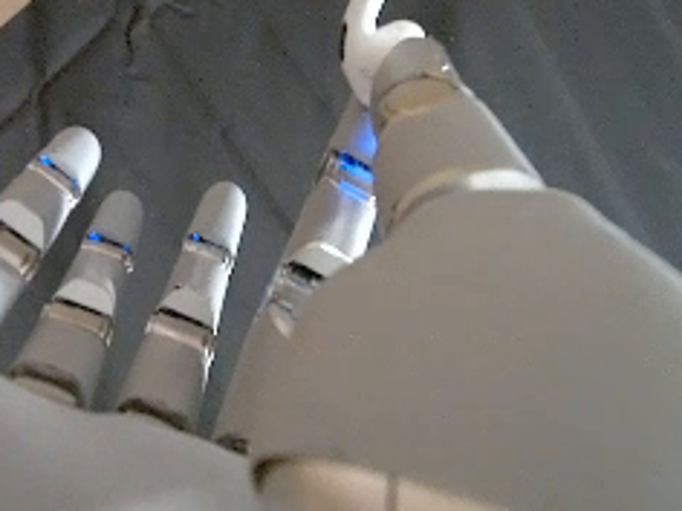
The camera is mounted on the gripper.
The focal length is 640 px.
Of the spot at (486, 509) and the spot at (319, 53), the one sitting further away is the spot at (319, 53).
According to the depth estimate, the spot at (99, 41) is 51 cm from the camera.
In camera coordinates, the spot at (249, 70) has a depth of 59 cm.
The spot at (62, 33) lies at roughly 50 cm from the camera.
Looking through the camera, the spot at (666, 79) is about 92 cm away.
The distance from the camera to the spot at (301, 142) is 62 cm.
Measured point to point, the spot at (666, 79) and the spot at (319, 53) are 50 cm apart.
